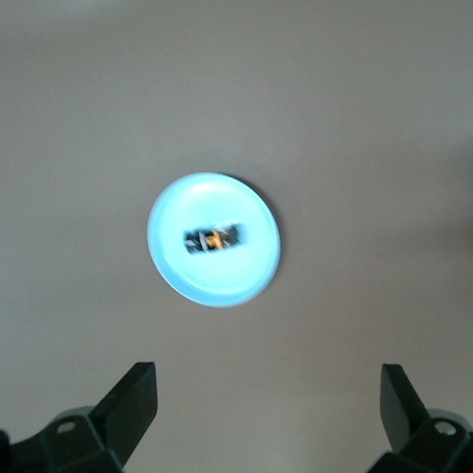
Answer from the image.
1. how far sideways is the blue plate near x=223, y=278 from the tool tip
Roughly is fine.
About 9 centimetres left.
2. How far ahead along the tool axis is the blue plate from the TCP? Roughly is fine.
Something like 38 centimetres.
